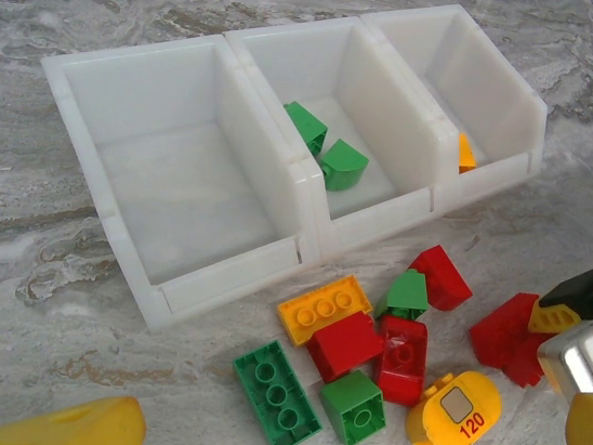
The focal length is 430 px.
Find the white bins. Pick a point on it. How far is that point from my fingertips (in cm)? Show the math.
Where the fingertips would meet: pixel (353, 420), depth ≈ 9.3 cm
White bins: pixel (223, 279), depth ≈ 27.0 cm
Forward = object depth - fingertip depth = 27.0 - 9.3 = 17.7 cm
Right of the fingertips ≈ -8.0 cm
Down from the fingertips ≈ -2.3 cm
Total distance = sqrt(forward^2 + right^2 + down^2) = sqrt(17.7^2 + (-8.0)^2 + (-2.3)^2) = 19.6 cm
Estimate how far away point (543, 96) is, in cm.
51.4
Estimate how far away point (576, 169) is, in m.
0.468
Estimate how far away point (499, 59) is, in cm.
39.0
